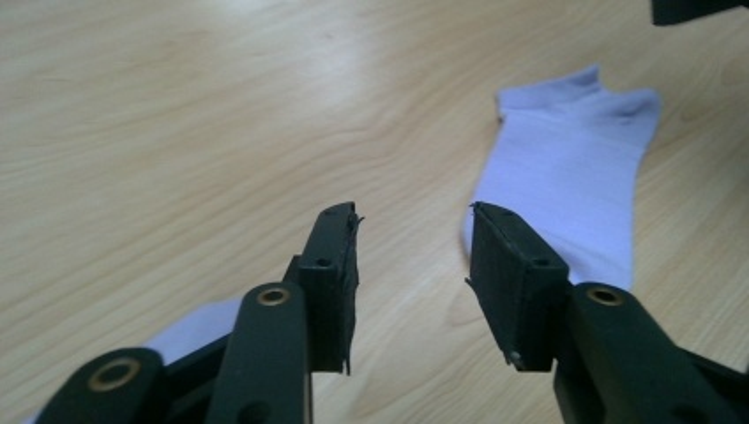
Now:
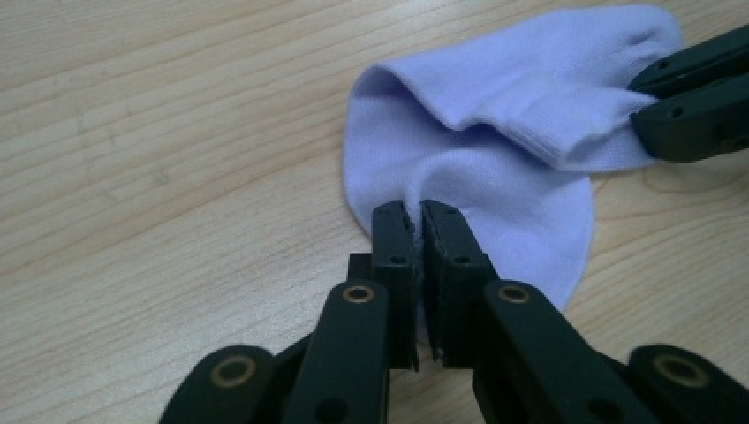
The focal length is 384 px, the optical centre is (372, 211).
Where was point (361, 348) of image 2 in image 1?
on the gripper
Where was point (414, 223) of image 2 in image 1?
on the gripper
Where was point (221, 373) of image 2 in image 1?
on the gripper
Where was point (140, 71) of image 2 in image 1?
out of view
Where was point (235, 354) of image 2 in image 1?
on the gripper
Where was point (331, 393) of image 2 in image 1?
on the gripper
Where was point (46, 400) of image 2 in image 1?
out of view
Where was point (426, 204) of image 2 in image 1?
on the gripper
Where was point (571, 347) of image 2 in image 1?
on the gripper
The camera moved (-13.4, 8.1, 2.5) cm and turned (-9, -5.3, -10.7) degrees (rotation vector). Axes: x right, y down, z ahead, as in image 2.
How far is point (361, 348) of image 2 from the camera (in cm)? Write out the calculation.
In image 1: it moves with the camera, so can't triangulate
Estimated depth ≈ 5.6 cm
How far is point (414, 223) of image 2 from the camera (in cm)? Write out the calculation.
In image 1: it moves with the camera, so can't triangulate
Estimated depth ≈ 9.1 cm
